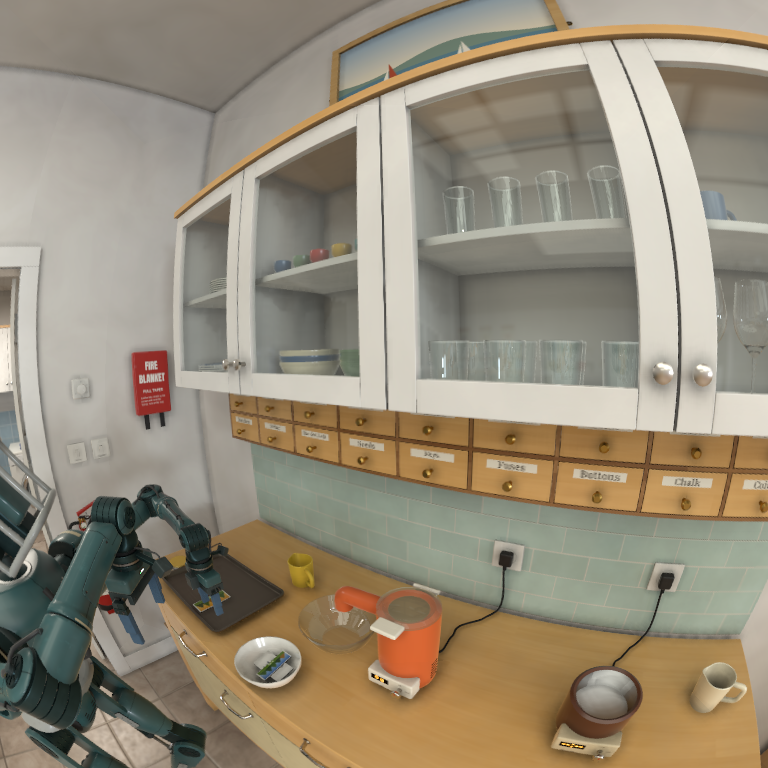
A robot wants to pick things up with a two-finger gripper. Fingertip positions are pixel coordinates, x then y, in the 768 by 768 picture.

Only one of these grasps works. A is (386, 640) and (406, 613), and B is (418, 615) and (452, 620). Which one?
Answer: B

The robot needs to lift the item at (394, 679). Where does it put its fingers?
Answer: [[370, 622], [397, 603]]

